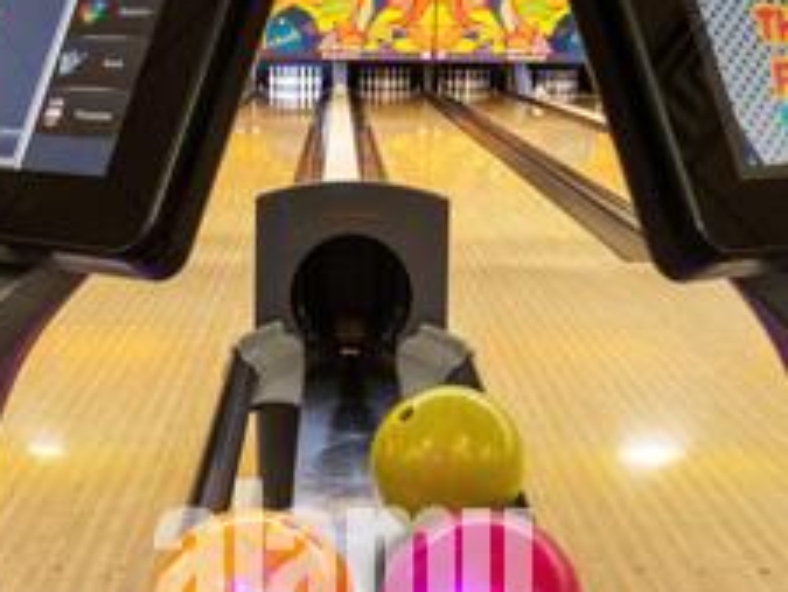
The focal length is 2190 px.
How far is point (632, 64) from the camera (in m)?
1.617
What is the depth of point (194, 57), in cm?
162.1
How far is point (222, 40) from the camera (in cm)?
162.4
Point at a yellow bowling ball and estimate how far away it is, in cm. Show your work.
Location: (450, 453)
Opposite edges: (372, 457), (523, 453)
Apparent size = sqrt((523 - 372)^2 + (457 - 453)^2) = 151 px
Real size ≈ 20.9 cm
Depth = focal length * real size / apparent size = 2190 * 20.9 / 151 = 303.1 cm
